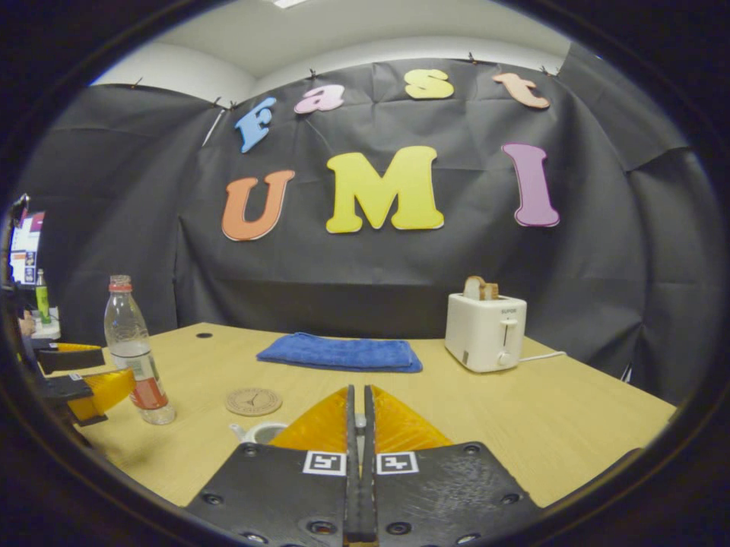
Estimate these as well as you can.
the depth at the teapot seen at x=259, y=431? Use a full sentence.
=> From where the picture was taken, the teapot seen at x=259, y=431 is about 0.177 m away.
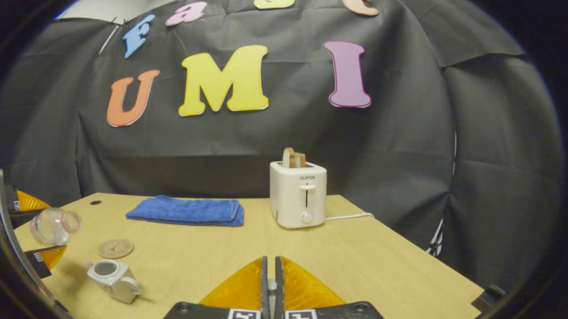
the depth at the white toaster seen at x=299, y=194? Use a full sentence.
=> From where the picture was taken, the white toaster seen at x=299, y=194 is about 0.446 m away.
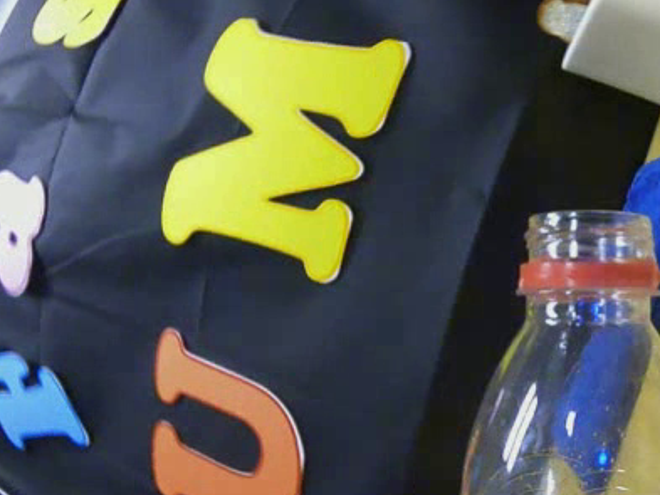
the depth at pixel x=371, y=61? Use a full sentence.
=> From where the picture was taken, pixel x=371, y=61 is about 0.681 m away.
